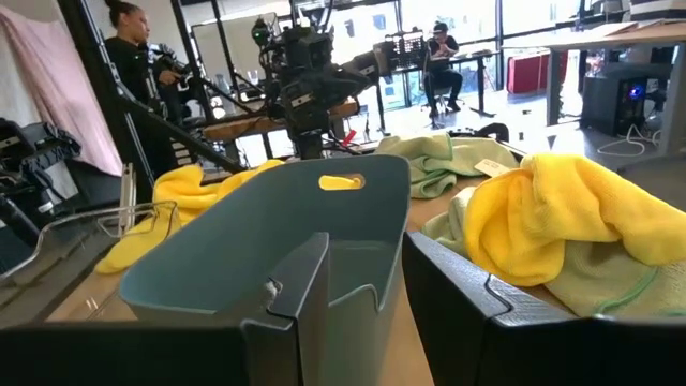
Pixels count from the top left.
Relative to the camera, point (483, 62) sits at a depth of 178.6 inches.
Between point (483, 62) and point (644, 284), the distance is 191.6 inches.
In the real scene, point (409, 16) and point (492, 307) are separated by 183.1 inches, point to point.
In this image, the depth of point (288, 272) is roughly 2.9 inches.
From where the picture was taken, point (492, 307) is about 2.5 inches away.
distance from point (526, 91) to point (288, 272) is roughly 213.5 inches
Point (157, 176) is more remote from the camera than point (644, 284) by 18.3 inches.
